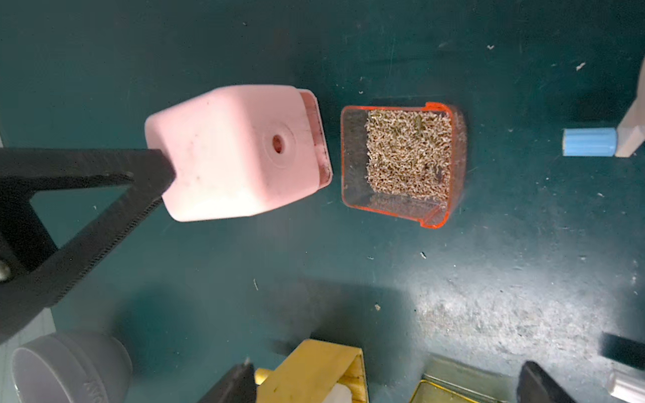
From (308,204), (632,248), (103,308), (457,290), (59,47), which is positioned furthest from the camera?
(103,308)

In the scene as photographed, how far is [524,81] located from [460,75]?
31mm

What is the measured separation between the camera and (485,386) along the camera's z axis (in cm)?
19.4

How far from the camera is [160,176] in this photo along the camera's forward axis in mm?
162

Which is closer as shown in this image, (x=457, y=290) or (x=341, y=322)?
(x=457, y=290)

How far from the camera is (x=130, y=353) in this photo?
1.341 ft

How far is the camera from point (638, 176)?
0.437ft

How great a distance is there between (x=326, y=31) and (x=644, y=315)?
22.1cm

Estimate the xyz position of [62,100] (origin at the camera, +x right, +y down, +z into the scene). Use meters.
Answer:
(-0.243, -0.090, 0.360)

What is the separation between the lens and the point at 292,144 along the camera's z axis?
0.549 ft

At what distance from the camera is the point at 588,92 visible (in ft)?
0.45

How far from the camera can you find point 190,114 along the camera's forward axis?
0.16 metres

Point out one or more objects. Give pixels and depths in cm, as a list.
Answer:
- orange tray (403, 160): 18.1 cm

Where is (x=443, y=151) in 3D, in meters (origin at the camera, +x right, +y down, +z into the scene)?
(0.064, -0.025, 0.168)

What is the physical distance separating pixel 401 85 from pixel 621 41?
0.10 metres

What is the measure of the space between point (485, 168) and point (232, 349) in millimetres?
262

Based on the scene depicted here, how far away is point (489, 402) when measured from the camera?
0.20 metres
